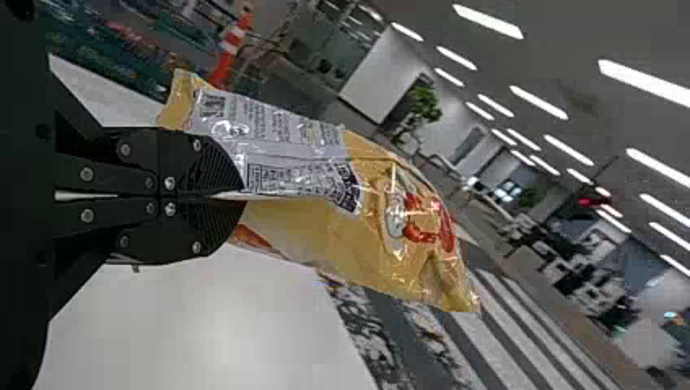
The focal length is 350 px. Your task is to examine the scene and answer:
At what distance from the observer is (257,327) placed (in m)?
0.426

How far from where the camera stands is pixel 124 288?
356mm

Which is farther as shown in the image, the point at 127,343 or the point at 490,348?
the point at 490,348

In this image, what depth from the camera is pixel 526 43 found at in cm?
473.1

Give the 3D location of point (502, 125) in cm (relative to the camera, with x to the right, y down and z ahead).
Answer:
(394.0, -176.4, 916.8)

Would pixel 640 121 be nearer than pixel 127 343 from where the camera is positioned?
No

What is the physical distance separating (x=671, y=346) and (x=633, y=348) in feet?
1.856

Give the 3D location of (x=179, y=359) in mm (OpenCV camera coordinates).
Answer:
(-161, 158, 332)

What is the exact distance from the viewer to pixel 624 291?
7.820m

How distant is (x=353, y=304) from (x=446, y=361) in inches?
29.58

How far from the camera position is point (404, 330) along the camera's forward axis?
223.0cm

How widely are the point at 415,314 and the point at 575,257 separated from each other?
7752 mm

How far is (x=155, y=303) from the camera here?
36.3 centimetres

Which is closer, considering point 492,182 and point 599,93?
point 599,93

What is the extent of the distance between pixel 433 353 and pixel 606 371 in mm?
4337

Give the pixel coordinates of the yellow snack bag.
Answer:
(350, 236)

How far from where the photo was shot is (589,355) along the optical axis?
5.092 meters

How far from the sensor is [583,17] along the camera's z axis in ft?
10.701
